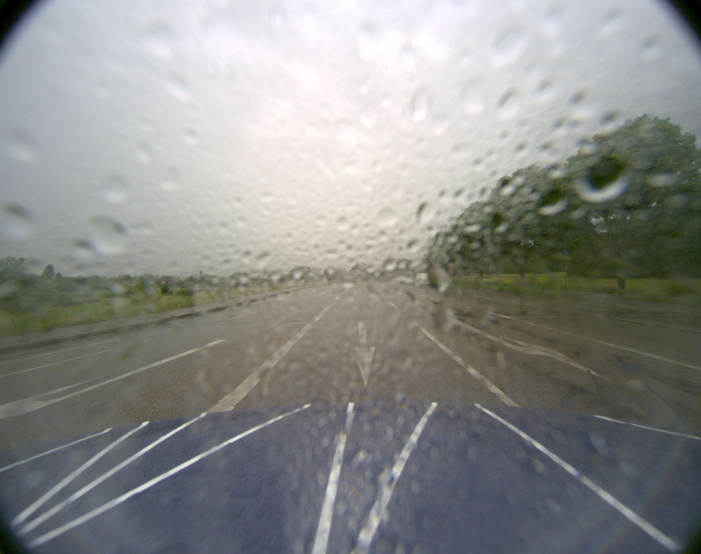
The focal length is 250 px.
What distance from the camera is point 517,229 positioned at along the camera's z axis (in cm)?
2828

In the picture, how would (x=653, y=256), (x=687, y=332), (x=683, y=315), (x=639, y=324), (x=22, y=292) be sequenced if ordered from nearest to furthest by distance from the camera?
(x=687, y=332) → (x=639, y=324) → (x=683, y=315) → (x=22, y=292) → (x=653, y=256)

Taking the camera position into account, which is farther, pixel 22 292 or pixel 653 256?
pixel 653 256

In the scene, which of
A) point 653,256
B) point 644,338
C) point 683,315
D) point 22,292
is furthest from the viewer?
point 653,256

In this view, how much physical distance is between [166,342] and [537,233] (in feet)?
95.2

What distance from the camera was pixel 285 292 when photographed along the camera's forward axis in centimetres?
2768

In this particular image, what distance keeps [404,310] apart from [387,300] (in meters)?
4.90

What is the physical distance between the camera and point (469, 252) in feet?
120

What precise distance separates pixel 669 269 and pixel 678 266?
1422 mm

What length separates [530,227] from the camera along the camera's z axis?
78.3 ft

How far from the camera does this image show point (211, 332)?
854cm

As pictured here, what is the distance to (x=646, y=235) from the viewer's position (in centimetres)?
1677

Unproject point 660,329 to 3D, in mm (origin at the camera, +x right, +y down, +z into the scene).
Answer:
(8726, 1391, 6952)

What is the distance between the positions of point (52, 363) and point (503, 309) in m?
14.6

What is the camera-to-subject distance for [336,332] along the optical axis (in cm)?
753

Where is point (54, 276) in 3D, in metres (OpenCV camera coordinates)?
(-37.73, -0.45, 31.24)

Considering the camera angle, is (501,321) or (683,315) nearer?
(501,321)

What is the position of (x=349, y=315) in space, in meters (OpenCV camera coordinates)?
(-0.12, 1.54, 10.56)

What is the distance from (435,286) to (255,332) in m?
29.0

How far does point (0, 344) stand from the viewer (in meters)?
7.59

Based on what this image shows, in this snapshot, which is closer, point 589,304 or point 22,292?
point 589,304

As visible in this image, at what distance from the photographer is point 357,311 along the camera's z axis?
38.7 ft

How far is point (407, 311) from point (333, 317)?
3302mm
